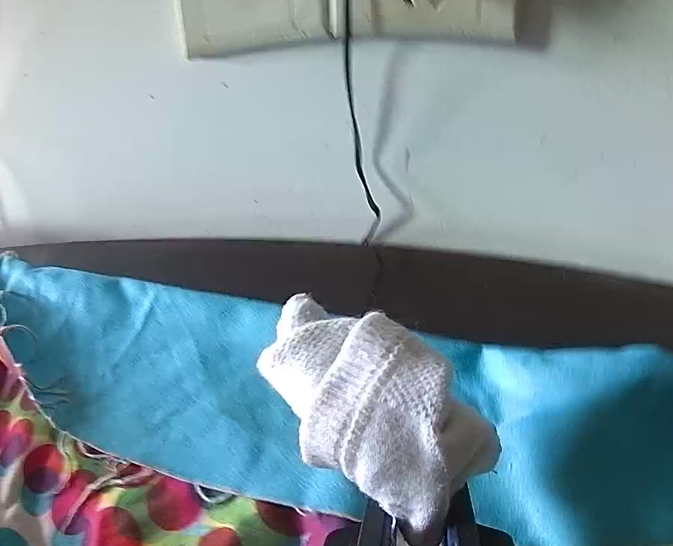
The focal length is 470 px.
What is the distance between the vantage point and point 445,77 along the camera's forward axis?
0.235 metres

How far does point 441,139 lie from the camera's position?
0.257 metres

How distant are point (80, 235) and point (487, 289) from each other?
35.8cm

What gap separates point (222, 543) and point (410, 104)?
0.235m

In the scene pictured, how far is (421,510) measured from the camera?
8.4 centimetres

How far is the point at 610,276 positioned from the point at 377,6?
20.7cm

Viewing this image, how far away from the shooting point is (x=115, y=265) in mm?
330

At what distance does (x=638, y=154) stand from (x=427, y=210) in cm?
13.4

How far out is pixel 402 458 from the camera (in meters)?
0.085

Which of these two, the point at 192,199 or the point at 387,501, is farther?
the point at 192,199

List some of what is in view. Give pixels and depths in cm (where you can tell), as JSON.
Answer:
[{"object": "rolled white sock", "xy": [376, 404], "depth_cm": 9.0}, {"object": "turquoise cloth", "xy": [610, 457]}]

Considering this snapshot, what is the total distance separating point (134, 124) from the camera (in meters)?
0.308

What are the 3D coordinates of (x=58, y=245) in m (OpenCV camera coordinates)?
(-0.270, -0.041, 0.393)

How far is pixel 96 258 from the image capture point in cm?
34.7

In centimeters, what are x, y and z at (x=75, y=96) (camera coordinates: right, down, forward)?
(-20.7, -14.7, 30.5)

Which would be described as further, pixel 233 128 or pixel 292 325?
pixel 233 128

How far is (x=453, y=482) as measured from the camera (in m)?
0.084

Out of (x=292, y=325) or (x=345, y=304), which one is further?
(x=345, y=304)
